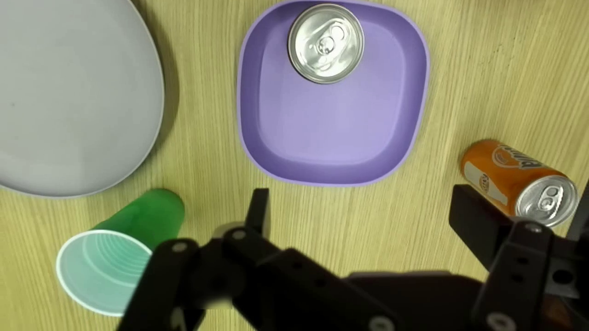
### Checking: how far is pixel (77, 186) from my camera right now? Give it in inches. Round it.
15in

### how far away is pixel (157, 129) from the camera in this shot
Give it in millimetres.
362mm

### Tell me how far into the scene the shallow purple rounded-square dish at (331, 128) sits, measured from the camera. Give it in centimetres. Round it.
37cm

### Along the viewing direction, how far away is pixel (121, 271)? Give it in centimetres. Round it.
33cm

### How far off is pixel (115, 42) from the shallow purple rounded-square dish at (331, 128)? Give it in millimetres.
237mm

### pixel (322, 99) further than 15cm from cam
Yes

